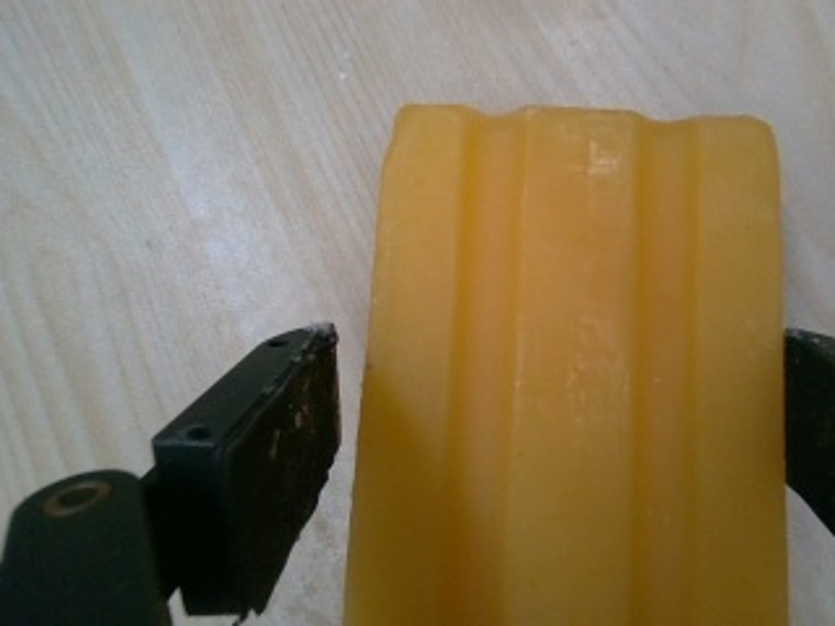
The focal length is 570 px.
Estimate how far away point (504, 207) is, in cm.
9.9
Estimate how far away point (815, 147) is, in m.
0.132
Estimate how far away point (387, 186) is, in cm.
10.1
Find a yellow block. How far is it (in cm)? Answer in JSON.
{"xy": [570, 491], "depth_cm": 9.2}
